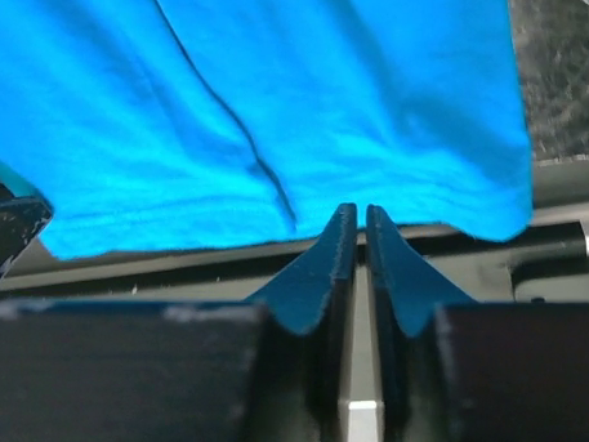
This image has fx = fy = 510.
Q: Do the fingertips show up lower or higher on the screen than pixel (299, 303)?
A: In the image, the fingertips appear higher than pixel (299, 303).
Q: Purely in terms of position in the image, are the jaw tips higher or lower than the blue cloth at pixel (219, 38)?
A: In the image, the jaw tips appear lower than the blue cloth at pixel (219, 38).
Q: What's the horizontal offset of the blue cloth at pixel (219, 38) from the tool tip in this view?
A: The lateral move that lines the hand up with the blue cloth at pixel (219, 38) is 46 mm left.
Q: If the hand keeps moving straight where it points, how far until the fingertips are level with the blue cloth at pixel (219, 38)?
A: Looking down the gripper's axis, the fingertips are behind the blue cloth at pixel (219, 38) by 54 mm.
